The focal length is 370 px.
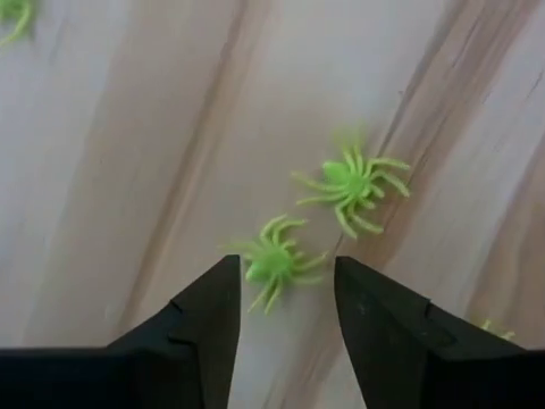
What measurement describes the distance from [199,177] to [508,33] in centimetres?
10.0

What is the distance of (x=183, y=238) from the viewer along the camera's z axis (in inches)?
4.59

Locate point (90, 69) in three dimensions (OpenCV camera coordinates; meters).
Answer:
(-0.055, -0.041, 0.108)

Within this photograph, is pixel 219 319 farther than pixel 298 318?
No

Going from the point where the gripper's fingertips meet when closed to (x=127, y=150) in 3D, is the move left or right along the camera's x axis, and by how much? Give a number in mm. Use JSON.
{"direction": "left", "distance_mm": 50}

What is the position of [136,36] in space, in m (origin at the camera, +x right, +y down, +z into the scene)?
(-0.040, -0.050, 0.107)

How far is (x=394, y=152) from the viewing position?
0.373 feet

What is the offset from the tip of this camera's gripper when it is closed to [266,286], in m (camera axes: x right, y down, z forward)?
(-0.007, 0.007, 0.010)

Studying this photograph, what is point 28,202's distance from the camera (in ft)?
0.374

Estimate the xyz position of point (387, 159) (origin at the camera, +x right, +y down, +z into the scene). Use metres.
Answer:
(0.035, -0.014, 0.113)

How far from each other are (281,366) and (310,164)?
6.9 cm

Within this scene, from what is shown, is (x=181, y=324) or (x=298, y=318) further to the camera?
(x=298, y=318)

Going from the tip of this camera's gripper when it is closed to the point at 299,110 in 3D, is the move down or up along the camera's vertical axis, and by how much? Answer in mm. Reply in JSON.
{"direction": "up", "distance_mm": 48}

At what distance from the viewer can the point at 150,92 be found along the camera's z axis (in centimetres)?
11.0

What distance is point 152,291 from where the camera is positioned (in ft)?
0.391

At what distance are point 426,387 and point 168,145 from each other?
91 millimetres

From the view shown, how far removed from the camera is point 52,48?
0.351 ft

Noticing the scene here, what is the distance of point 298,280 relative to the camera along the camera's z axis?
119mm

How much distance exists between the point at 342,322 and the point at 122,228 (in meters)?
0.073

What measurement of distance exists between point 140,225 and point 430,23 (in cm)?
10.6

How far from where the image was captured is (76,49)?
10.7 cm

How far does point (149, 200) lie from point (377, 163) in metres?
0.072

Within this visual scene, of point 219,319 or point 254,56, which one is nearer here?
point 219,319

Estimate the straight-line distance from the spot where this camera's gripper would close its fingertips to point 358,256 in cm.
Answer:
2.4

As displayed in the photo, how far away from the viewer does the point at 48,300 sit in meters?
0.119
